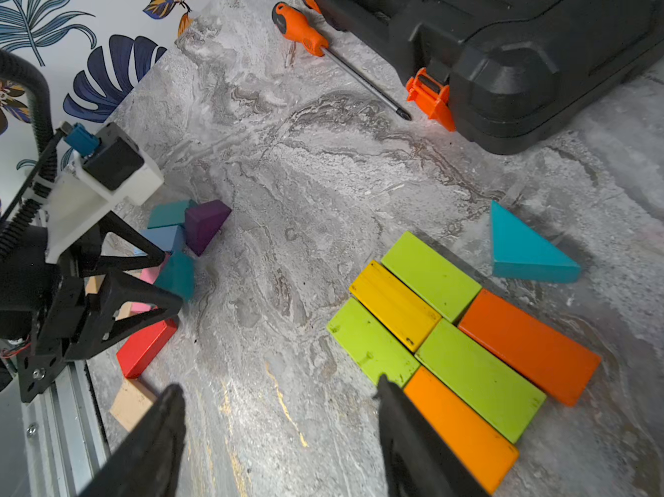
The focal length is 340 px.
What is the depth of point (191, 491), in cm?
25.3
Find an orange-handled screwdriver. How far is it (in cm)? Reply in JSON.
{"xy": [293, 25], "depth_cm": 41.1}
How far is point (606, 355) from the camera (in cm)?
18.5
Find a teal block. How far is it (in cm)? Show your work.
Location: (525, 257)
Opposite edges: (506, 277), (538, 235)
Size in the image = √((538 - 506)² + (277 - 235)²) = 53 px
Physical size ≈ 3.1 cm
Distance = focal length · physical size / size in the image = 340 · 3.1 / 53 = 19.9 cm
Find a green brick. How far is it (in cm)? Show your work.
Location: (502, 397)
Opposite edges: (463, 400), (496, 357)
Size in the image = √((496 - 463)² + (400 - 357)²) = 54 px
Physical size ≈ 3.0 cm
Distance = focal length · physical size / size in the image = 340 · 3.0 / 54 = 18.9 cm
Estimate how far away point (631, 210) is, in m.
0.206
